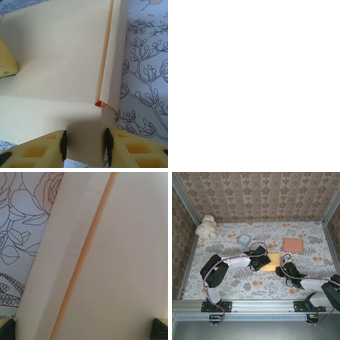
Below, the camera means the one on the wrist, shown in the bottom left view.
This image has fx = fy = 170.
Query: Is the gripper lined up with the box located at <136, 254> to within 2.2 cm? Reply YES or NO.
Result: NO
